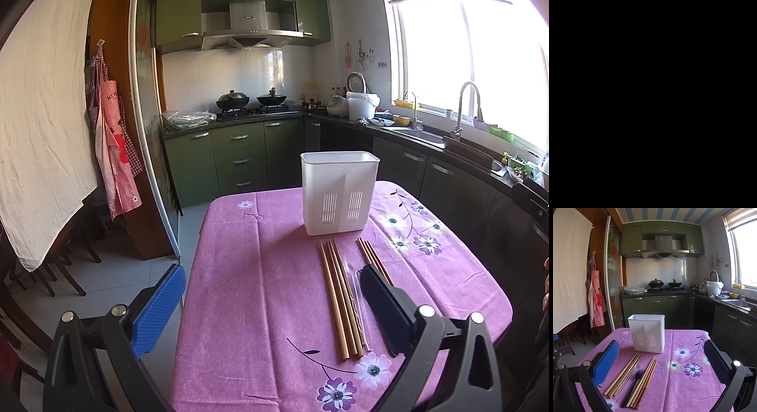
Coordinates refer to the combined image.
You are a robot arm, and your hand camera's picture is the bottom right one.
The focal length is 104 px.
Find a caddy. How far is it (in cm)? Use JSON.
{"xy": [647, 333], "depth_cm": 40.2}
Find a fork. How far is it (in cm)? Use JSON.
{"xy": [634, 383], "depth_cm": 26.9}
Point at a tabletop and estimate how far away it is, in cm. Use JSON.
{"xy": [677, 387], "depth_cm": 25.6}
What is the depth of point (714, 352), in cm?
8.3
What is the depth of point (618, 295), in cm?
172.1
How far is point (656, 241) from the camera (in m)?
1.793
